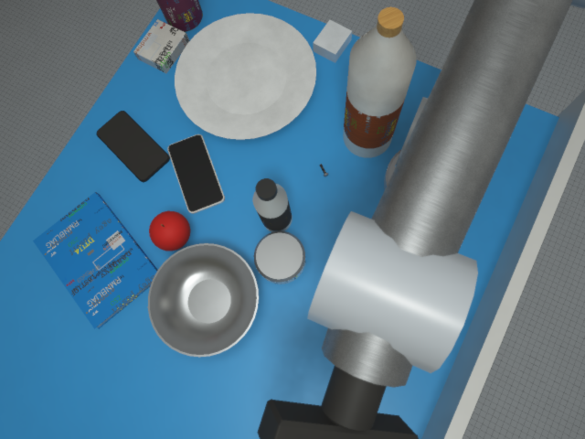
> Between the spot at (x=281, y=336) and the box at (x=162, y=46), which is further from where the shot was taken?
The box at (x=162, y=46).
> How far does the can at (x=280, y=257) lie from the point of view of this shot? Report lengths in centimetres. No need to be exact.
75 cm.
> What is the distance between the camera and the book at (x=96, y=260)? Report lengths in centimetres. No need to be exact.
79 cm.
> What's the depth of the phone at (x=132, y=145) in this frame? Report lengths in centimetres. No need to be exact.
85 cm.
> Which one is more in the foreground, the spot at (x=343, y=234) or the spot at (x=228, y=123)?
The spot at (x=343, y=234).
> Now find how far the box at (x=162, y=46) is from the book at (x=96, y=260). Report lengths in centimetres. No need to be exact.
42 cm.
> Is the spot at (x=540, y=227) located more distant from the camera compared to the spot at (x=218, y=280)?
No.
